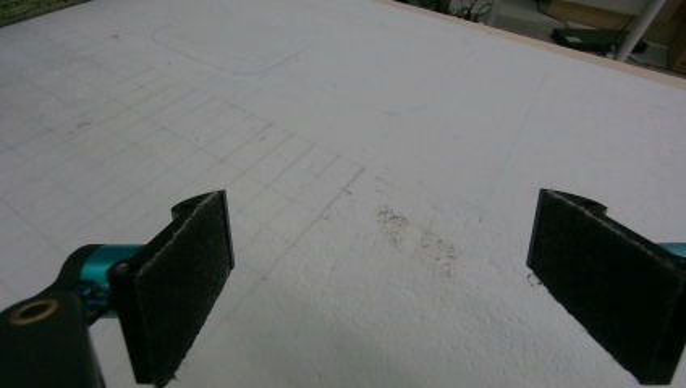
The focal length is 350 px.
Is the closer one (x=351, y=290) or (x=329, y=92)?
(x=351, y=290)

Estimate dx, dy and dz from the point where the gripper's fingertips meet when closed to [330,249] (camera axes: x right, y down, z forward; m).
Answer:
(-0.015, 0.023, 0.071)

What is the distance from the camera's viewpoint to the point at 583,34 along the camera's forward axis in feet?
6.222

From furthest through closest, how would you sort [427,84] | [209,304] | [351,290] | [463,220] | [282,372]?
[427,84], [463,220], [351,290], [282,372], [209,304]

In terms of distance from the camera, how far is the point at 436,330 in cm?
15.6

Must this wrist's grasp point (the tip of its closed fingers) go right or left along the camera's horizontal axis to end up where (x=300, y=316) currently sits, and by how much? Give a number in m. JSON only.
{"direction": "left", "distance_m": 0.028}

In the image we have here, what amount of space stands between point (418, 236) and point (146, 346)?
149 millimetres

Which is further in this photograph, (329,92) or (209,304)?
(329,92)

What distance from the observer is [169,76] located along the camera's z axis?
0.292 meters

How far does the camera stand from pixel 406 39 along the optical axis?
0.357 m

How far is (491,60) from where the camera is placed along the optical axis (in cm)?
33.4

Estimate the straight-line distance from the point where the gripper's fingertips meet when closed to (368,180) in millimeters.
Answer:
107

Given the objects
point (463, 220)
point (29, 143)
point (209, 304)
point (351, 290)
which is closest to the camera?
point (209, 304)

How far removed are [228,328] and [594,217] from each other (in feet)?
0.460

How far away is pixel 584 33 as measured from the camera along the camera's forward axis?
6.255 feet

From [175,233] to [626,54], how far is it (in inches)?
79.11

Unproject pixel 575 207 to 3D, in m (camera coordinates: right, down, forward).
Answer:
(0.053, 0.003, 0.080)

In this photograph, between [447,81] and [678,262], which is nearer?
[678,262]

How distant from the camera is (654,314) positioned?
0.202 feet

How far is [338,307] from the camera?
0.529ft

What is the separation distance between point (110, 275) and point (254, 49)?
1.022ft

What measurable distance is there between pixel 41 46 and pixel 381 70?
0.310m

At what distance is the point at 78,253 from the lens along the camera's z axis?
0.079 m

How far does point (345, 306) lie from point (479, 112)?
19.3 centimetres

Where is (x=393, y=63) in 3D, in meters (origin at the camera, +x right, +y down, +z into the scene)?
(0.047, -0.119, 0.321)

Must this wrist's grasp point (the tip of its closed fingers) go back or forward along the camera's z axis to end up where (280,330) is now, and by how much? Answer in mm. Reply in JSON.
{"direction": "forward", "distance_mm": 41}

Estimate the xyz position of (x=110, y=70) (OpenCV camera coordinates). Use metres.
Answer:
(-0.197, -0.105, 0.296)
